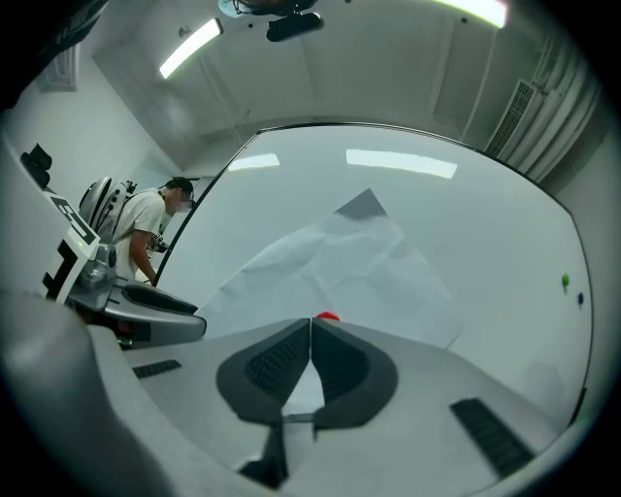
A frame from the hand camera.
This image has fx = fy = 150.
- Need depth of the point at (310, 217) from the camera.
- 20.4 cm
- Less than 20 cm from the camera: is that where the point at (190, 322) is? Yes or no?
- Yes
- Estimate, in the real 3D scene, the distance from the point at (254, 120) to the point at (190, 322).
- 281.1 cm
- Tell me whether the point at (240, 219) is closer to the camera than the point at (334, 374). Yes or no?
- No
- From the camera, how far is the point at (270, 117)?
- 174.2 cm
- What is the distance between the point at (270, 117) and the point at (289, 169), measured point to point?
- 238.6 cm
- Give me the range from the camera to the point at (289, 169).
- 26.6 cm
